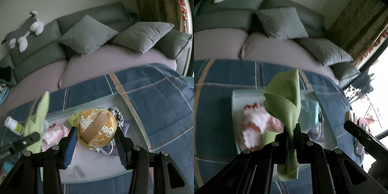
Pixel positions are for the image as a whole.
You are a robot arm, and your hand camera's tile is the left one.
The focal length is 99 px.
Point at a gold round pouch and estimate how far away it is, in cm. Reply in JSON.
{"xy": [96, 128], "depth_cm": 10.8}
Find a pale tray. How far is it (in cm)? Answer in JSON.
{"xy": [108, 171], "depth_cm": 19.2}
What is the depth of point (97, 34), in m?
0.642
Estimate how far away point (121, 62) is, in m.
0.492
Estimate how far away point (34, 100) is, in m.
0.492
